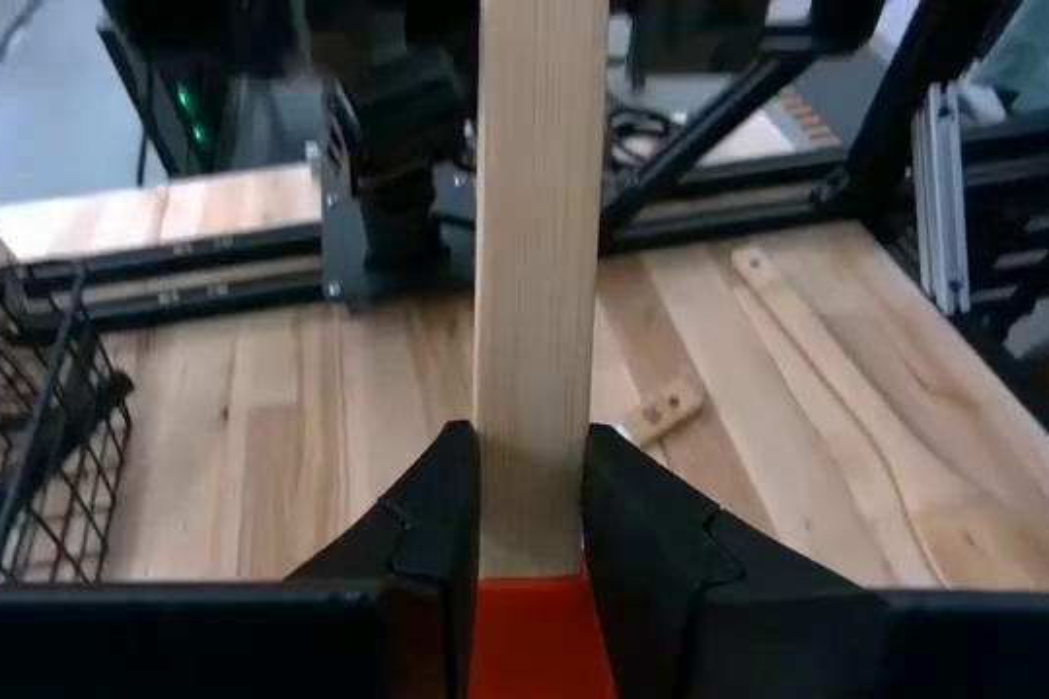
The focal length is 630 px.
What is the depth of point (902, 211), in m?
0.476
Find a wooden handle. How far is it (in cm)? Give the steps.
Pixel: (543, 36)
Edges: (476, 286), (591, 289)
Size in the image = sqrt((591 - 476)**2 + (289 - 286)**2) = 115 px
Actual size ~ 1.7 cm
Distance from the camera = focal length * actual size / size in the image = 630 * 1.7 / 115 = 9.3 cm
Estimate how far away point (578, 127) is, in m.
0.091
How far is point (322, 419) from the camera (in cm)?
40.8
